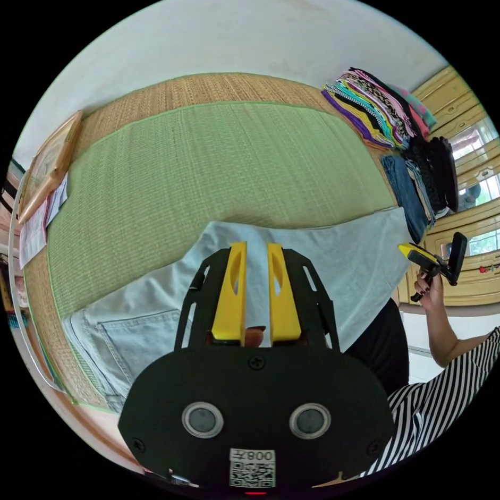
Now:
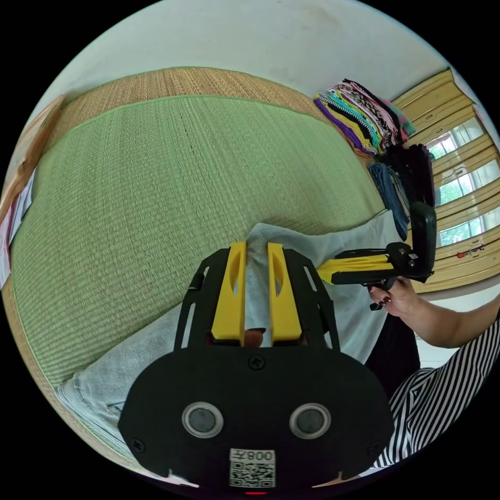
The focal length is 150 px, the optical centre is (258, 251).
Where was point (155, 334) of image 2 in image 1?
[136, 284]
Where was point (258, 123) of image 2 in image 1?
[241, 125]
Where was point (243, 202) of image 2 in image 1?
[210, 197]
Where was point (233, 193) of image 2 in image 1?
[203, 190]
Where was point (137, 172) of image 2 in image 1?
[138, 180]
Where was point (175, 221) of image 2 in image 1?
[159, 213]
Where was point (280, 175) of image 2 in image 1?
[251, 171]
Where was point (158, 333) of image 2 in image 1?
[137, 283]
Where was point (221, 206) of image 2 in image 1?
[192, 201]
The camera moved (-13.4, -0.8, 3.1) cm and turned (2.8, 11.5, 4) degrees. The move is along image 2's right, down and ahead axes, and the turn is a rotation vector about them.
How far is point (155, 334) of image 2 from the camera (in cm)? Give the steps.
In image 1: (136, 284)
Lens distortion: too large to triangulate
Estimated depth: about 12.5 cm
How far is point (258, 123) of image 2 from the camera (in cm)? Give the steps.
In image 1: (241, 125)
Lens distortion: too large to triangulate
Estimated depth: about 28.8 cm
